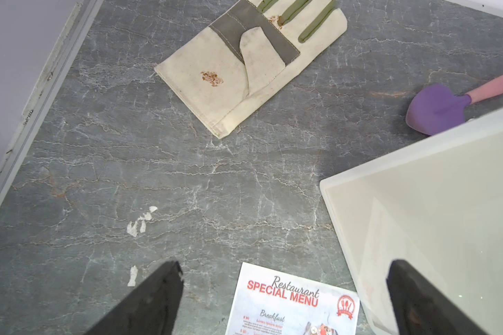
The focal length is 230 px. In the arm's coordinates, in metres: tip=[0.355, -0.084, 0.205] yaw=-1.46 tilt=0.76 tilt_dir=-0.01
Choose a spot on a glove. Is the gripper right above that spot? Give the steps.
Glove: pixel (257, 47)
Spot straight below the gripper: (261, 235)
Offset right in the image ≈ -0.012 m
Offset up in the image ≈ 0.234 m
Image right, in the arm's axes = (cos(yaw), sin(yaw)) = (cos(-1.46), sin(-1.46)) = (0.111, -0.994)
Image up, in the arm's axes = (-sin(yaw), cos(yaw)) = (0.994, 0.111)
Move = offset right × image right + offset up × image up = -0.012 × (0.111, -0.994) + 0.234 × (0.994, 0.111) = (0.231, 0.038) m
New position = tip + move = (0.355, -0.084) + (0.231, 0.038) = (0.586, -0.046) m
Length of the move = √(0.231² + 0.038²) = 0.234 m
Lined up (within 0.02 m)? 0.234 ≥ 0.02, so no
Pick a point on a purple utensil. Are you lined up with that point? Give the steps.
Purple utensil: pixel (434, 113)
Spot straight below the gripper: (261, 235)
Offset right in the image ≈ 0.236 m
Offset up in the image ≈ 0.149 m
Image right, in the arm's axes = (cos(yaw), sin(yaw)) = (cos(-1.46), sin(-1.46)) = (0.111, -0.994)
Image up, in the arm's axes = (-sin(yaw), cos(yaw)) = (0.994, 0.111)
Move = offset right × image right + offset up × image up = 0.236 × (0.111, -0.994) + 0.149 × (0.994, 0.111) = (0.174, -0.218) m
New position = tip + move = (0.355, -0.084) + (0.174, -0.218) = (0.529, -0.302) m
Length of the move = √(0.174² + (-0.218)²) = 0.279 m
Lined up (within 0.02 m)? 0.279 ≥ 0.02, so no
